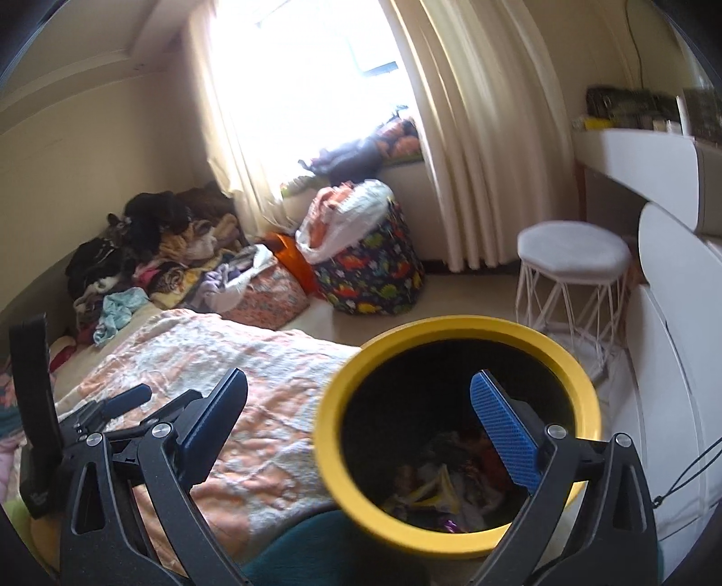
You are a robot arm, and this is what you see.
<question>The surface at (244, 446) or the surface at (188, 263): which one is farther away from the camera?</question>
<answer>surface at (188, 263)</answer>
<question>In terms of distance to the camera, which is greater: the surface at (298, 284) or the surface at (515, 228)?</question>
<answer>surface at (298, 284)</answer>
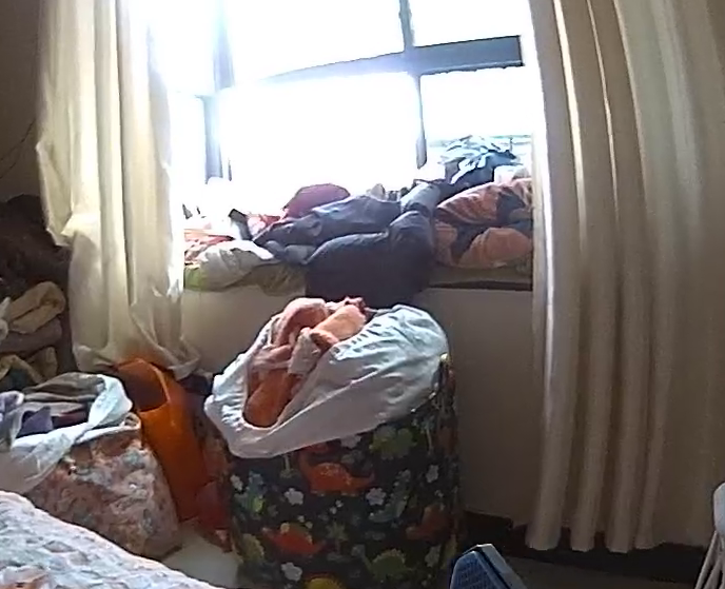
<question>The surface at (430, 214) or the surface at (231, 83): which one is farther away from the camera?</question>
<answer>surface at (231, 83)</answer>
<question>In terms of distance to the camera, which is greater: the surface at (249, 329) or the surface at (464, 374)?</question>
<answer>surface at (249, 329)</answer>
